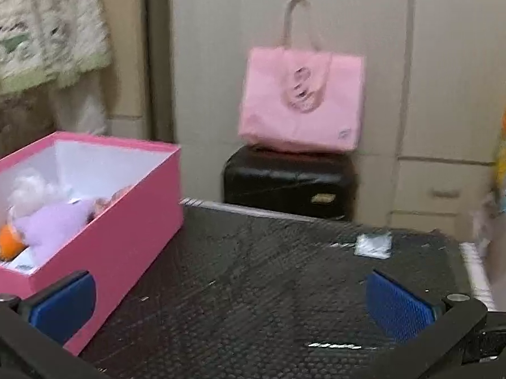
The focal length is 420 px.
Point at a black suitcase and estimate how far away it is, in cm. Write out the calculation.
Position in the image: (315, 185)
Edges: (222, 177), (356, 188)
Apparent size = √((356 - 222)² + (188 - 177)²) = 134 px
True size ≈ 34.8 cm
Distance from the camera = focal length × true size / apparent size = 420 × 34.8 / 134 = 109.1 cm
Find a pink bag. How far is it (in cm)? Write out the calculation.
Position in the image: (299, 98)
Edges: (247, 68), (363, 81)
Apparent size = √((363 - 247)² + (81 - 68)²) = 117 px
True size ≈ 31.1 cm
Distance from the camera = focal length × true size / apparent size = 420 × 31.1 / 117 = 111.6 cm
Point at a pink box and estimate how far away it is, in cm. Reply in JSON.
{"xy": [117, 246], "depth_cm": 38.6}
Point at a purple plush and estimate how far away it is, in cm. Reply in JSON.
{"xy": [52, 226], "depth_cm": 42.2}
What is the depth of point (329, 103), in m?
1.058
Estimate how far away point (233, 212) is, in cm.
59.2
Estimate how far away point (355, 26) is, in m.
1.080
